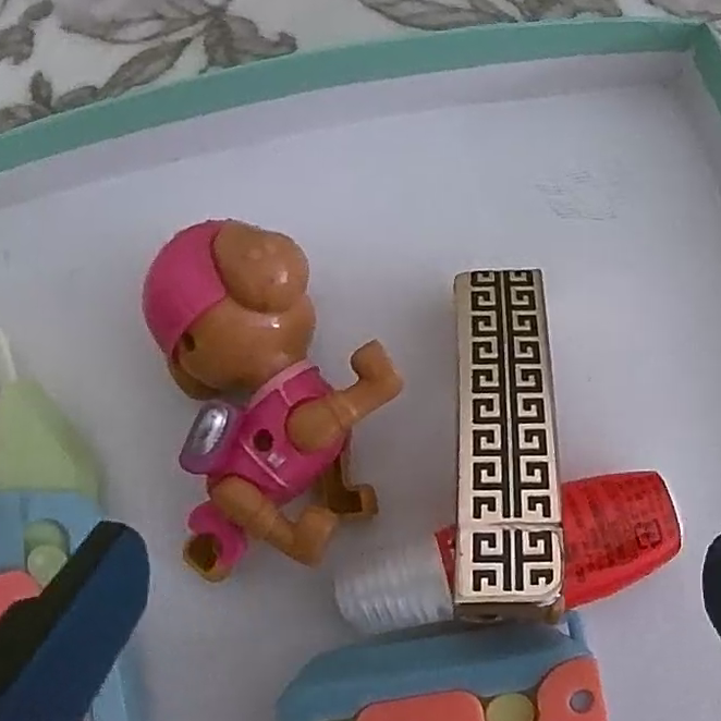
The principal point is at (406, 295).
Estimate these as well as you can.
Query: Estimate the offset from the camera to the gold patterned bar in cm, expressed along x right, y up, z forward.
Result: [1.7, -2.6, 12.9]
